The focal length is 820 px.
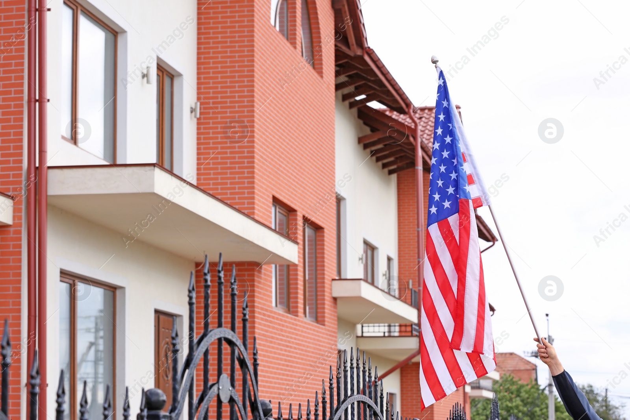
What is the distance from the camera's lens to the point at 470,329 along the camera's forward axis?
6.55m

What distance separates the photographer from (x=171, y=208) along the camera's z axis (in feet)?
27.5

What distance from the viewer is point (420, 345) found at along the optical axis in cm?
661

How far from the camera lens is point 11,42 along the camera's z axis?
7.84 metres

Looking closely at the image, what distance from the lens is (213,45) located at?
11.9 m

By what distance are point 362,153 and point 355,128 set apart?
2.18 ft

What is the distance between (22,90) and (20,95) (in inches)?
2.0

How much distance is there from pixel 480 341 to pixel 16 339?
4084mm

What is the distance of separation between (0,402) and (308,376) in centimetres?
1117

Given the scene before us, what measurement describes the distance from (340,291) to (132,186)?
8028 mm

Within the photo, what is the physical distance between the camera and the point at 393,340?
19.5 metres

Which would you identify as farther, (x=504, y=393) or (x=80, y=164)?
(x=504, y=393)

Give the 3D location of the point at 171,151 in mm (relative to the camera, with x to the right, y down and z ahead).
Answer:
(-1948, -796, 11195)

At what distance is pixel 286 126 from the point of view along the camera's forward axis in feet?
42.8

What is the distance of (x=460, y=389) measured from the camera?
26625mm

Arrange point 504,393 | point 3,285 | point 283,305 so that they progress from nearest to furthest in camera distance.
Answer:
point 3,285
point 283,305
point 504,393

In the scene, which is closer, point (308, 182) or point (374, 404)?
point (374, 404)

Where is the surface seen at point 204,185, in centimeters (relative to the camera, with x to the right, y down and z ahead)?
(-156, -35, 1172)

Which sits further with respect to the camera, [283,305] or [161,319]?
[283,305]

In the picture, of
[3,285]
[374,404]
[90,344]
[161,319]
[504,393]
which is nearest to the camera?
[374,404]

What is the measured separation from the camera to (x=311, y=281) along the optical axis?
15109 millimetres

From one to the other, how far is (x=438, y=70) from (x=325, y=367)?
8397 millimetres

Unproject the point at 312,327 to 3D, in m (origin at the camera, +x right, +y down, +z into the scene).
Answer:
(-0.05, 2.02, 14.14)
